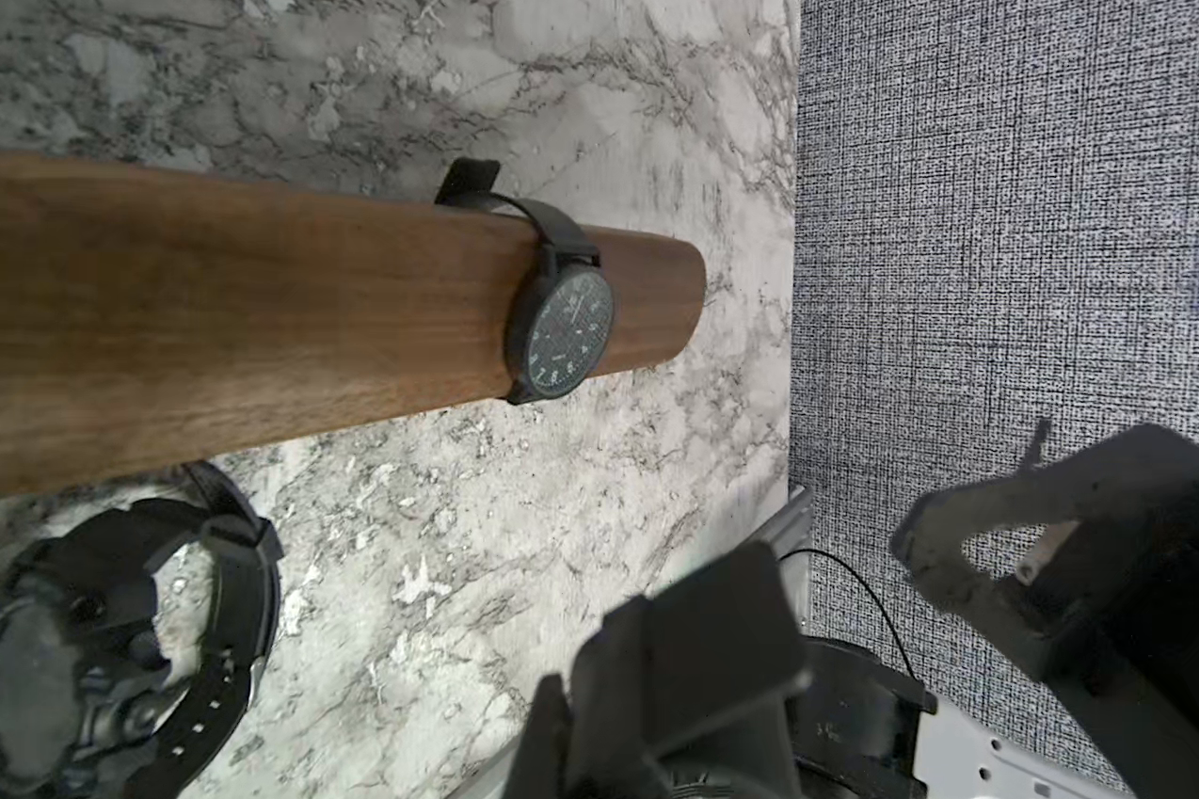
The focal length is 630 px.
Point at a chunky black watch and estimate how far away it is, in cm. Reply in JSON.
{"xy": [88, 741], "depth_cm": 12.8}
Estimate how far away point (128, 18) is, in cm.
16.6
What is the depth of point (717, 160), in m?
0.463
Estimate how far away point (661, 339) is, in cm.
24.4
